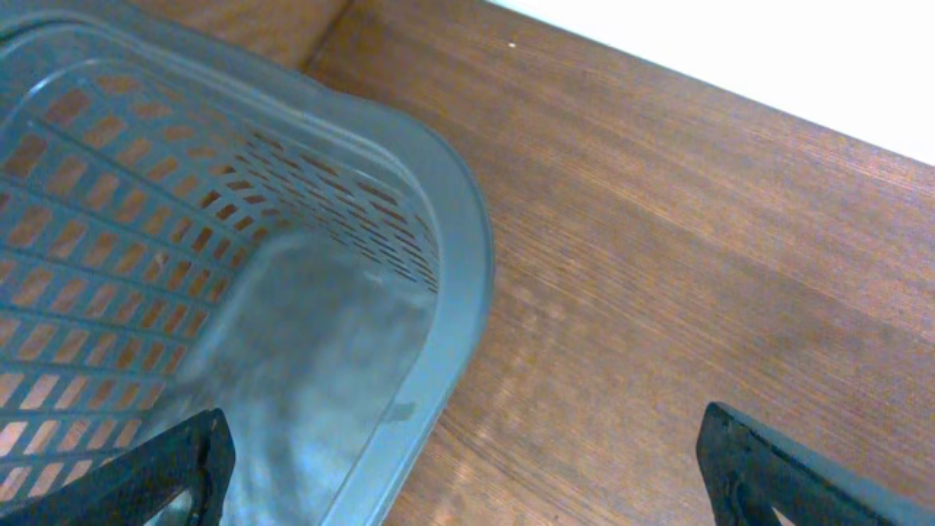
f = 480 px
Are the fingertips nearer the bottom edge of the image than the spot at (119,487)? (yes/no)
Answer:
no
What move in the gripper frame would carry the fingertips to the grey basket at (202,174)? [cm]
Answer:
left by 21 cm, down by 3 cm and forward by 29 cm
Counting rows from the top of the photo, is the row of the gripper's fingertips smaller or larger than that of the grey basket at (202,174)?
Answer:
larger
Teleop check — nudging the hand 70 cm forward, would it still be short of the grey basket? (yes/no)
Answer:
no
